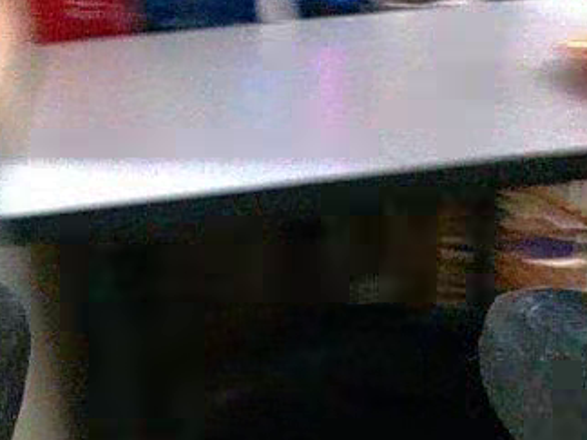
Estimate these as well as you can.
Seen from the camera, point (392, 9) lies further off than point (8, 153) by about 708 millimetres.
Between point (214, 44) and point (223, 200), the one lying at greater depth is point (214, 44).
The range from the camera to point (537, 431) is 92 millimetres.
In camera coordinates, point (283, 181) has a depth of 387 millimetres.
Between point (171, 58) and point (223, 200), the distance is 436 millimetres.
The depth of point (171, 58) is 773 millimetres.
